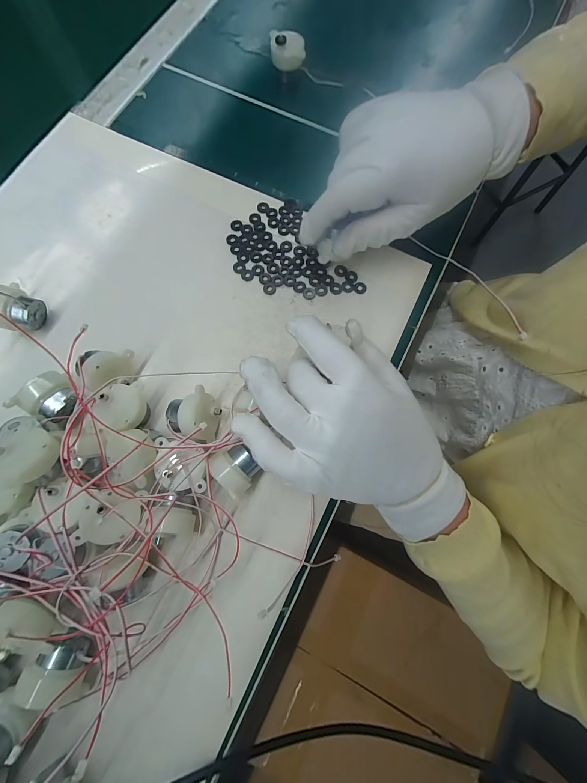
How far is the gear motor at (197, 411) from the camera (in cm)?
20.8
